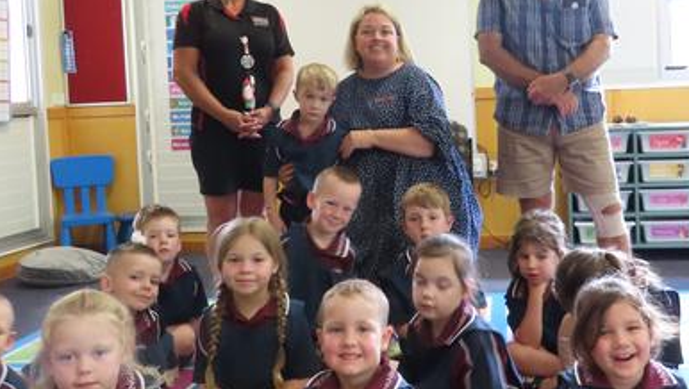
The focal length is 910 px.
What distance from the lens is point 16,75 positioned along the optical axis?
5838 mm

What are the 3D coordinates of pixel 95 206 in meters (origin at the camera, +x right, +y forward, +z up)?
(-1.59, 6.07, -0.08)

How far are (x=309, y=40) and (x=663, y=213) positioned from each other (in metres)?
2.32

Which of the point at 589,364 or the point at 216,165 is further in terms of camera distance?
the point at 216,165

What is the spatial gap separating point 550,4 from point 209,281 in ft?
8.24

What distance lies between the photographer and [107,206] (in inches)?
243

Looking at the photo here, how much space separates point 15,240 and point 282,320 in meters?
3.70

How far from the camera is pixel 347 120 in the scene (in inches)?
118

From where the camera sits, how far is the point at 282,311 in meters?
2.24

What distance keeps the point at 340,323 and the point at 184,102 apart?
4.39 metres

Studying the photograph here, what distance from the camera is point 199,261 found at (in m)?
5.62

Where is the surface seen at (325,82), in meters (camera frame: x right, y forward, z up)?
(-0.06, 2.97, 0.36)

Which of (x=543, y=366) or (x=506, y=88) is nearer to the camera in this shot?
(x=543, y=366)

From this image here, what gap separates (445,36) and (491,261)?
1.37m

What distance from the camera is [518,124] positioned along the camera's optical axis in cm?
308

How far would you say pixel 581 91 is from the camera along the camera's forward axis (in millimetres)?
3033

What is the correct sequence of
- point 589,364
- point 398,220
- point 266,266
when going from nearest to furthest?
point 589,364 < point 266,266 < point 398,220

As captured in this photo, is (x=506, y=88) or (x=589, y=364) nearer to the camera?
(x=589, y=364)

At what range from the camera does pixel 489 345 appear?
201cm

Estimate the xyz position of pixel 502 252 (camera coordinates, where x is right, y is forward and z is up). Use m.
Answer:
(0.94, 5.41, -0.35)

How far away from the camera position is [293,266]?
276cm

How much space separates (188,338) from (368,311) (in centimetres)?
143

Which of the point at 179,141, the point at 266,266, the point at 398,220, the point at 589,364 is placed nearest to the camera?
the point at 589,364
